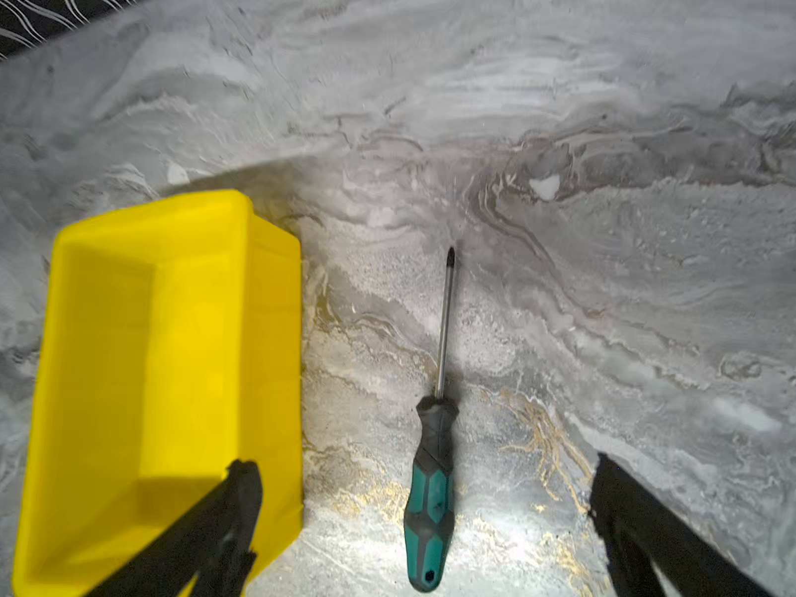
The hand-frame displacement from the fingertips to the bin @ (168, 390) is 0.230 m left, 0.120 m down and 0.168 m forward.
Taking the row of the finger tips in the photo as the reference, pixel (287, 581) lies below it.
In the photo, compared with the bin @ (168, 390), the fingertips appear lower.
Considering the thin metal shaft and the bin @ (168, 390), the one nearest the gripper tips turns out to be the thin metal shaft.
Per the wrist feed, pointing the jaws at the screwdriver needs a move down.
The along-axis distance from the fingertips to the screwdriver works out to 0.066 m.
